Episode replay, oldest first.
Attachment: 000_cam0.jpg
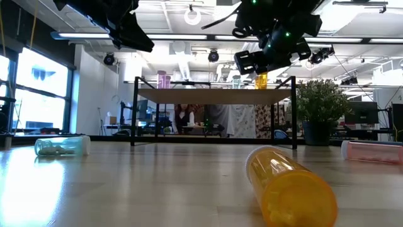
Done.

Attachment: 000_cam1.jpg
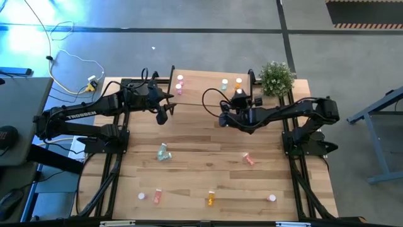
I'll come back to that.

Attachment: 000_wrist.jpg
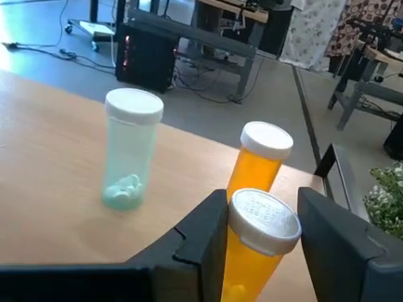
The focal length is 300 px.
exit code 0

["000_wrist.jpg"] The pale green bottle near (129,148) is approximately 2.2 centimeters in width.
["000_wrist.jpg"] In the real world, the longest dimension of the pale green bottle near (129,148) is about 6.6 centimeters.
